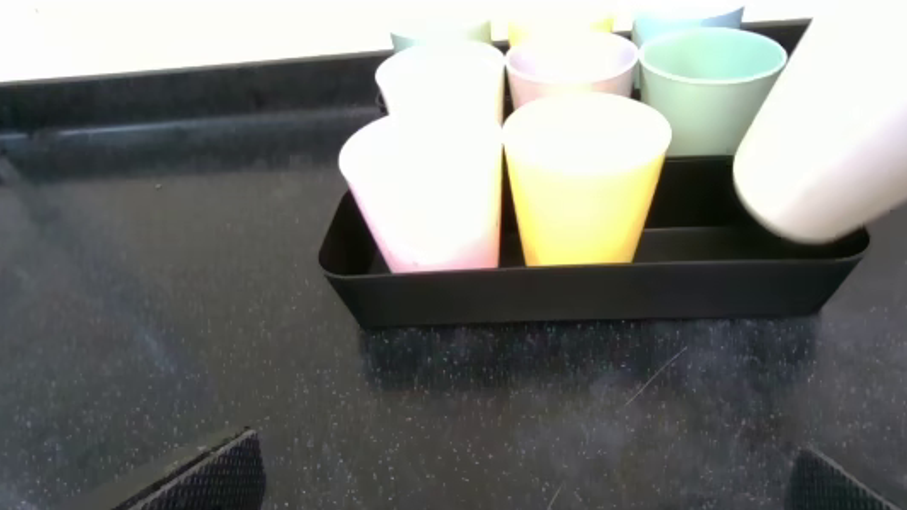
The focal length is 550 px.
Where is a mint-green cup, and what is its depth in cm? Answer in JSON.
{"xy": [713, 86], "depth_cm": 28.8}
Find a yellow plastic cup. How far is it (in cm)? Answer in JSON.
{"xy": [585, 179], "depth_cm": 23.4}
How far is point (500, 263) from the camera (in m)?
0.32
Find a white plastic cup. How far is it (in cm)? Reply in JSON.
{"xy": [858, 145], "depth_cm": 20.0}
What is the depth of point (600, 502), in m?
0.22
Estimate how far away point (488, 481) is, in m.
0.23
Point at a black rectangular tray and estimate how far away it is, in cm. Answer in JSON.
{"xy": [594, 295], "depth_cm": 26.7}
